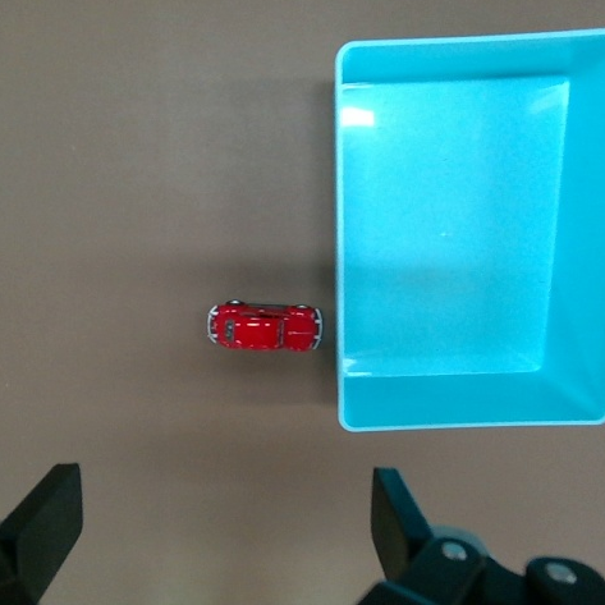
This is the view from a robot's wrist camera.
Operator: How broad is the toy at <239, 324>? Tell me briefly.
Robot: The toy at <239, 324> is roughly 45 millimetres across.
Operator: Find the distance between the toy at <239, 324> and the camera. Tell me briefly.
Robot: From the lens, the toy at <239, 324> is about 482 millimetres away.
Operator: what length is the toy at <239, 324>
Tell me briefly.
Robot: The longest side of the toy at <239, 324> is approximately 115 millimetres.
